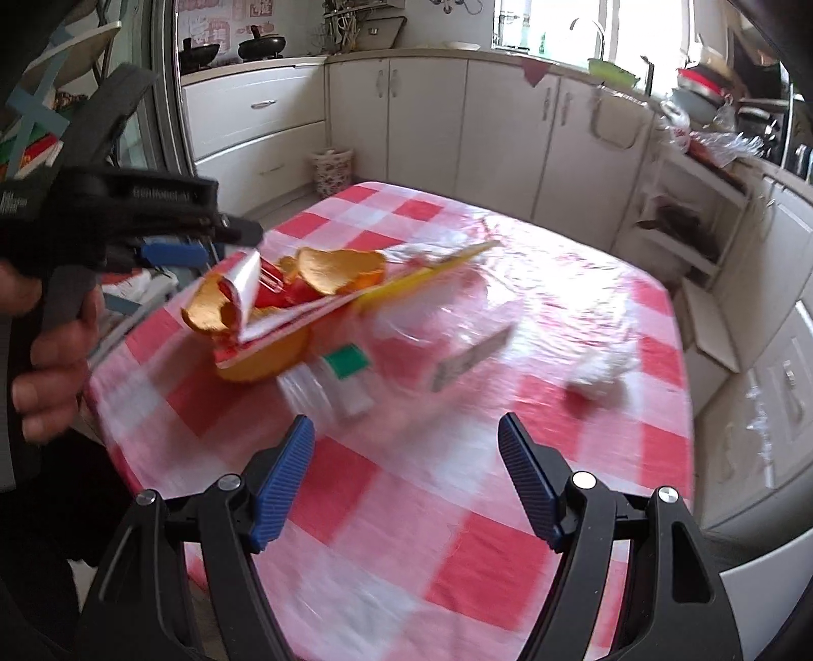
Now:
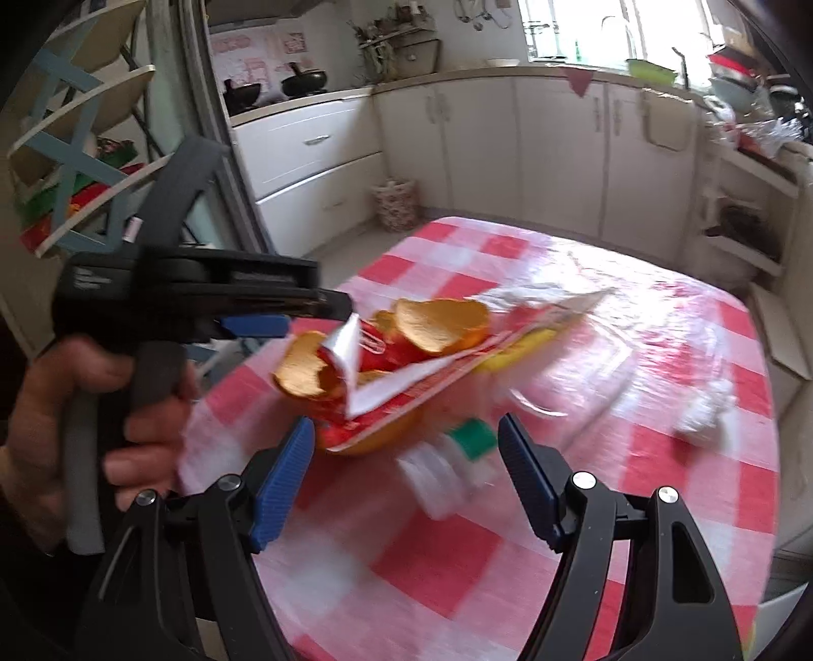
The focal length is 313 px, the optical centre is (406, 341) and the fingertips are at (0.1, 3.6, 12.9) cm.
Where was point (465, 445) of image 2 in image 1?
[336, 366]
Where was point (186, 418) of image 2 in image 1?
[89, 344]
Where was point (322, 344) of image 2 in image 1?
[224, 276]
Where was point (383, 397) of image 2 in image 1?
[271, 325]
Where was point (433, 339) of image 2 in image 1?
[331, 284]
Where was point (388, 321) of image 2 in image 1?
[291, 265]
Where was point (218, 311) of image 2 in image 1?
[120, 232]
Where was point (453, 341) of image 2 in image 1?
[346, 284]
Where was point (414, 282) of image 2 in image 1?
[325, 237]
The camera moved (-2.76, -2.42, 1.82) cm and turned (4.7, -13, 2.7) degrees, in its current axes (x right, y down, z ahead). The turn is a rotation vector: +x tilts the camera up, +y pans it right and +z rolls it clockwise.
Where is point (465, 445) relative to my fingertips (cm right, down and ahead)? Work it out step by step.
In image 1: (336, 366)
Lens distortion: too large to triangulate
Depth ~ 14.5 cm
Right of the camera ~ 2.9 cm
Down from the camera ~ 5.1 cm
Offset = (right, down, depth) - fingertips = (2.9, 5.1, 14.5) - (0.1, 3.6, 12.9) = (2.8, 1.5, 1.6) cm
Between the fingers? maybe
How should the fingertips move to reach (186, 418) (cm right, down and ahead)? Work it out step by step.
In image 1: (89, 344)
Lens distortion: too large to triangulate
Depth ~ 12.3 cm
Right of the camera ~ -10.9 cm
Down from the camera ~ 3.8 cm
Offset = (right, down, depth) - fingertips = (-10.9, 3.8, 12.3) - (0.1, 3.6, 12.9) = (-11.0, 0.2, -0.6) cm
Between the fingers? no
